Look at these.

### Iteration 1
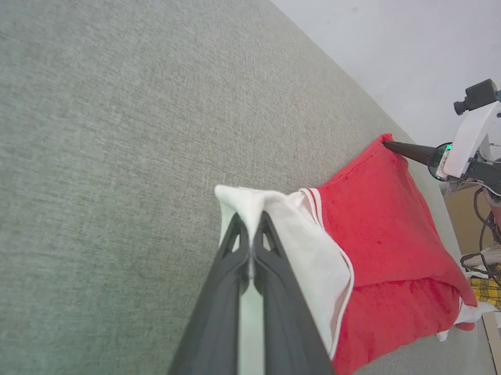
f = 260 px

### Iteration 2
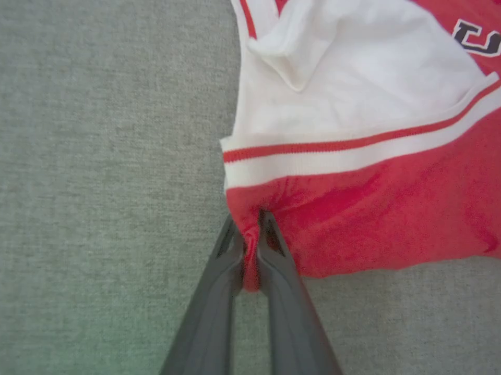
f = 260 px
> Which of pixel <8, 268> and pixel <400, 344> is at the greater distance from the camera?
pixel <400, 344>
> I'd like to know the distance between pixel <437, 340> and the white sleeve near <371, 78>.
~128 mm
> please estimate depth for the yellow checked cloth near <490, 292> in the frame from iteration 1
~1079 mm
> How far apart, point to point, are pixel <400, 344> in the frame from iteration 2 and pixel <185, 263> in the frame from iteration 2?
~102 mm
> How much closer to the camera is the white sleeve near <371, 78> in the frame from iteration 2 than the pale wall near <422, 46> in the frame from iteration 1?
391 mm
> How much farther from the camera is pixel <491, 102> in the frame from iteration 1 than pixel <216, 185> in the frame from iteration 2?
163 mm
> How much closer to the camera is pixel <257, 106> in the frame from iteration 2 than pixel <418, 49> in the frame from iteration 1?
408 mm
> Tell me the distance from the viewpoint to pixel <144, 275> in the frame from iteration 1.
~121 mm
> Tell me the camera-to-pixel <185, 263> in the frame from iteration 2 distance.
~97 mm
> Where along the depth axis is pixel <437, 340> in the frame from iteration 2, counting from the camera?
~117 mm
